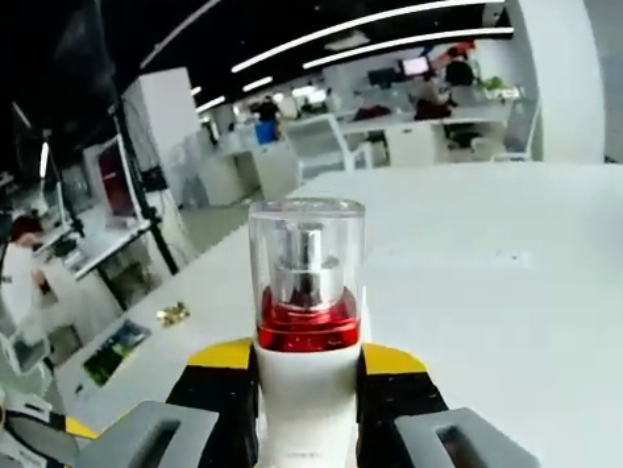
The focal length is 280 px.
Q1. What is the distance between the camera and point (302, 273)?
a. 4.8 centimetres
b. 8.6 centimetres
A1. b.

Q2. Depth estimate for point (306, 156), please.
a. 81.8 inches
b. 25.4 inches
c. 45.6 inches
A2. a.

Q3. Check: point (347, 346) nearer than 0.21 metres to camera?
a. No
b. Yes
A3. b.

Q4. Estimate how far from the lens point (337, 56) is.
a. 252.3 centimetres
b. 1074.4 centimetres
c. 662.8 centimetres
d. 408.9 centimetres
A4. d.

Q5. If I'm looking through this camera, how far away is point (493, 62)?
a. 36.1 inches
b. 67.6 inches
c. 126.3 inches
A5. c.

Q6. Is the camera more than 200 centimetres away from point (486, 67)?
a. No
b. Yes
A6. b.

